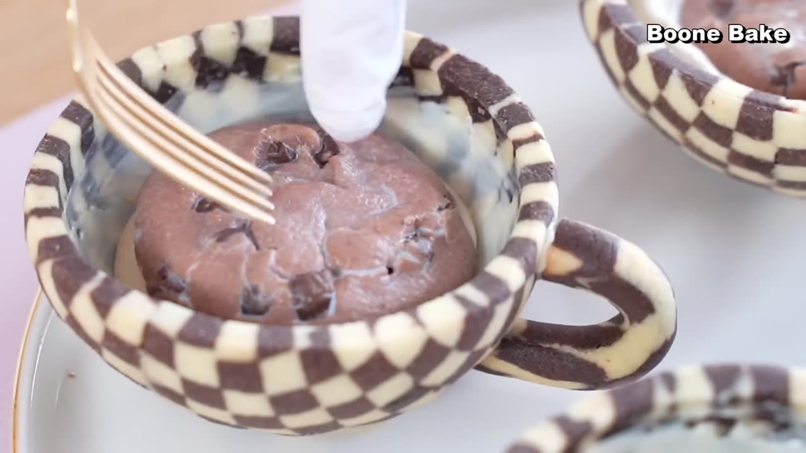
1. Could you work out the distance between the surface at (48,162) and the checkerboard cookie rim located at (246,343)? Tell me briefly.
Roughly 0.053 meters.
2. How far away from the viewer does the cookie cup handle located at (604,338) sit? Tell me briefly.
Its depth is about 0.241 meters.
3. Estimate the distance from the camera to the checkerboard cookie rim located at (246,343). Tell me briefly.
Looks like 0.210 meters.
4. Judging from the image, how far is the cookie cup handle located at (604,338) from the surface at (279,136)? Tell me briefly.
Roughly 0.073 meters.
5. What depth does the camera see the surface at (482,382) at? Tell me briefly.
That's 0.261 meters.
